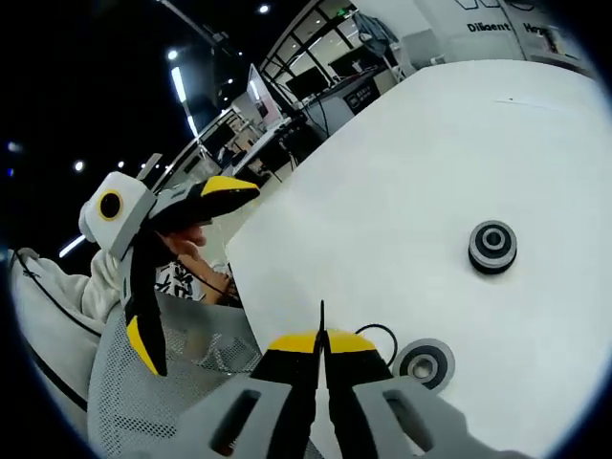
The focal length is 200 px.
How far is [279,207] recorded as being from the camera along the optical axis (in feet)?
1.40

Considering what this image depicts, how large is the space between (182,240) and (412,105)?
1.794ft

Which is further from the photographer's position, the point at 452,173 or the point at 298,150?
the point at 298,150

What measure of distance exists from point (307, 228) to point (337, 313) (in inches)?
6.10

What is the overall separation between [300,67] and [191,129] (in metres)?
3.11

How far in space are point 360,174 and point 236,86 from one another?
5482 millimetres

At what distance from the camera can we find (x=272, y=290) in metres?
0.26

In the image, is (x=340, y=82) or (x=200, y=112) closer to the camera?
(x=340, y=82)

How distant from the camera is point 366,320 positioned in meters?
0.16

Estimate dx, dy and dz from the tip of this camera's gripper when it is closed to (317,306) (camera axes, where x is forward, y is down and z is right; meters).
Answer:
(0.073, 0.012, -0.002)

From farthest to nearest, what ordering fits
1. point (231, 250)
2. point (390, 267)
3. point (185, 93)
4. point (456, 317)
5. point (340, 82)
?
point (185, 93) > point (340, 82) > point (231, 250) > point (390, 267) > point (456, 317)

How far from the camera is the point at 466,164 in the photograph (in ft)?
0.61

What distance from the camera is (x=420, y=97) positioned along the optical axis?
1.311 ft

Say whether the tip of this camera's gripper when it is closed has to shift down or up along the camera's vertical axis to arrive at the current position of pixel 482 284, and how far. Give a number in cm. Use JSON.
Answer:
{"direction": "up", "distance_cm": 2.5}

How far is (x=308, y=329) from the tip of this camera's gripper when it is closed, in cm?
6.9

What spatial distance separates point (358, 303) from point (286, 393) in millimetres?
134

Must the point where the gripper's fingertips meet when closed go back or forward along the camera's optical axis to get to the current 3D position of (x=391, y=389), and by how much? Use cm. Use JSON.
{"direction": "back", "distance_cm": 7.9}

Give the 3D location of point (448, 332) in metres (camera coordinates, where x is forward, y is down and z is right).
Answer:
(0.108, 0.069, 0.092)

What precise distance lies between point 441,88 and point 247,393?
26.33 inches

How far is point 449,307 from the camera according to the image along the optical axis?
0.12 metres

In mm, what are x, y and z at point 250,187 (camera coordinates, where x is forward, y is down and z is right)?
(128, -31, -44)

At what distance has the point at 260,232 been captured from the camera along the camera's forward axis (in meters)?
0.40

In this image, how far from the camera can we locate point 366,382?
0.173 ft

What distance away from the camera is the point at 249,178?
356.3 cm

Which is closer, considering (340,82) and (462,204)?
(462,204)

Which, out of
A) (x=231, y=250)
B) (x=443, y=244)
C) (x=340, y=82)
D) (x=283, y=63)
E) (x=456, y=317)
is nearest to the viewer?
(x=456, y=317)

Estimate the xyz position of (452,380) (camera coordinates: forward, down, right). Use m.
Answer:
(0.083, 0.094, 0.089)
